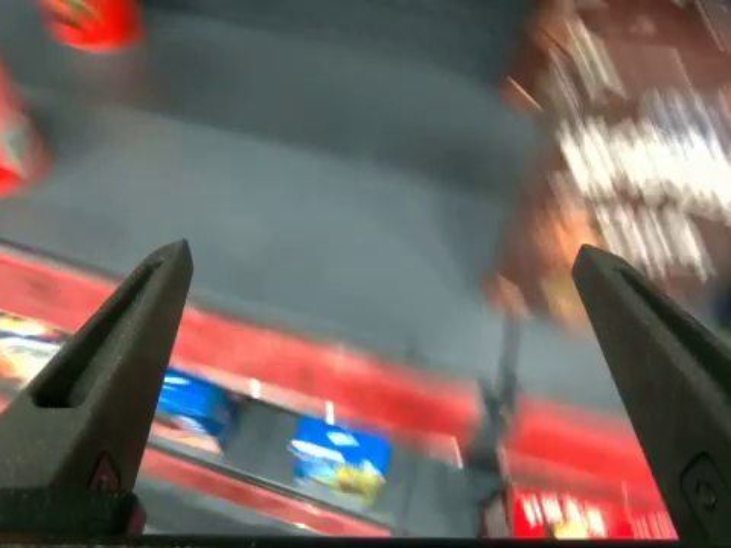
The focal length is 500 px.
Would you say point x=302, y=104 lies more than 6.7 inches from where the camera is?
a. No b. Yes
b

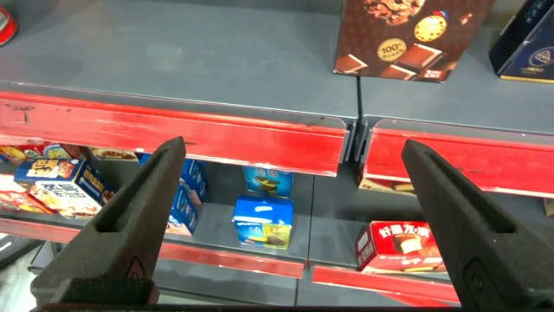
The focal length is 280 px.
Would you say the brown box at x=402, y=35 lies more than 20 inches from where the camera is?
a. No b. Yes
a

